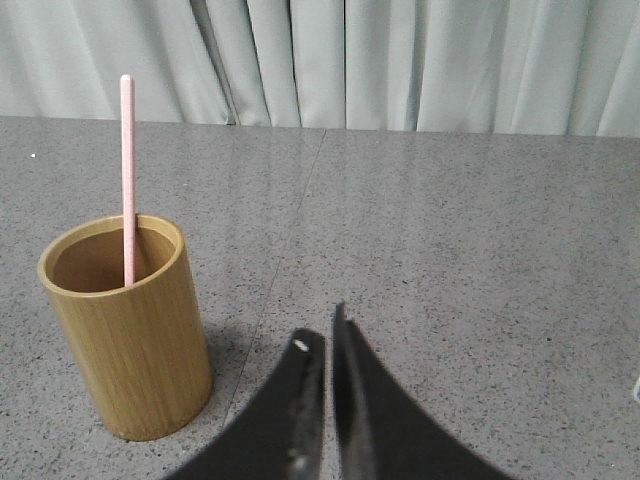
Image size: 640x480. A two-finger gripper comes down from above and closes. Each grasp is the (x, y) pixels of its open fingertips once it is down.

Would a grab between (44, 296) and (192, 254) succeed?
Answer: Yes

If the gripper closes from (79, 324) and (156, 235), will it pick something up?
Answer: No

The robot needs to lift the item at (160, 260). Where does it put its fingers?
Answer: [[41, 290], [189, 246]]

